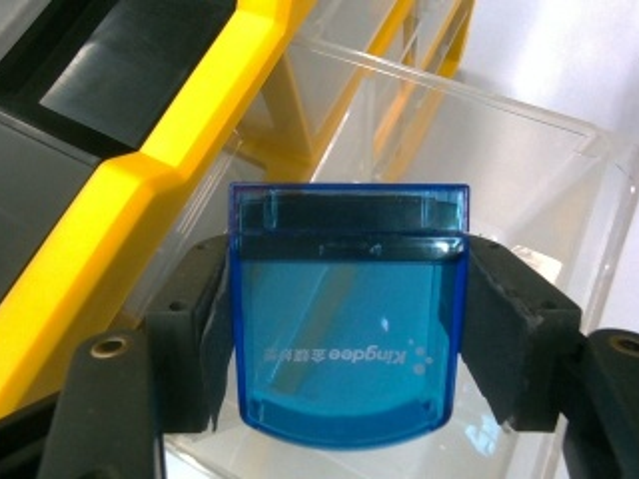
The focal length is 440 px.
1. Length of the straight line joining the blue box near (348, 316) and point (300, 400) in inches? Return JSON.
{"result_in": 0.7}
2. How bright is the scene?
The scene is brightly lit, with a pale, washed-out area toward the upper right.
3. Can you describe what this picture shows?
A black gripper holds a see-through blue plastic case above a clear plastic bin, with a yellow and black object on the left.
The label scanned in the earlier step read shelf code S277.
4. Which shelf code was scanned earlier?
Shelf code S277.
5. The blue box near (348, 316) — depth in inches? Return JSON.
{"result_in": 3.2}
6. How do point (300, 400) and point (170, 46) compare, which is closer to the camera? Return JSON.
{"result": "point (300, 400)"}
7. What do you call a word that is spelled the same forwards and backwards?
It is called a palindrome.
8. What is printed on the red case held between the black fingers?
The case is blue rather than red, and it has the word Kingdee printed on it.
